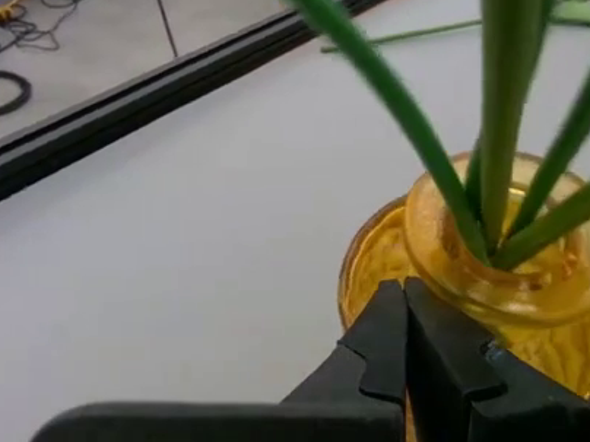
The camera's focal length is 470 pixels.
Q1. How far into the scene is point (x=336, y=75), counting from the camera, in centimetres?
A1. 28.6 centimetres.

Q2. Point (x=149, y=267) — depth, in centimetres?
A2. Roughly 19.7 centimetres.

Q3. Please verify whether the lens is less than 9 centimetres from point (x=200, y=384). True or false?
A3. False.

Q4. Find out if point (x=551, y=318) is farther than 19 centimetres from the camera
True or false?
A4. False.

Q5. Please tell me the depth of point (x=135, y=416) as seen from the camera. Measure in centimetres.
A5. I'd estimate 3.8 centimetres.

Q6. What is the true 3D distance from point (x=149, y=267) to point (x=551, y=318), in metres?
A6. roughly 0.153 metres

